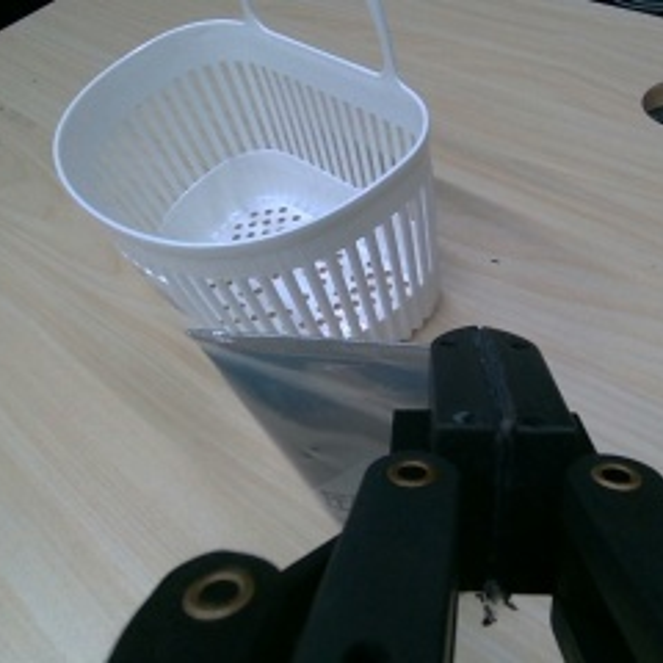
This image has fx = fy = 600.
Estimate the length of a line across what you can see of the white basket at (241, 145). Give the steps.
Physical size ≈ 14.4 cm
Opposite edges: (59, 169), (429, 169)
Size in pixels = 429 − 59 = 370 px
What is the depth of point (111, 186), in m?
0.27
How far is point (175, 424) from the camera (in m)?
0.28
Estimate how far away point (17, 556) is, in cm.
24.9
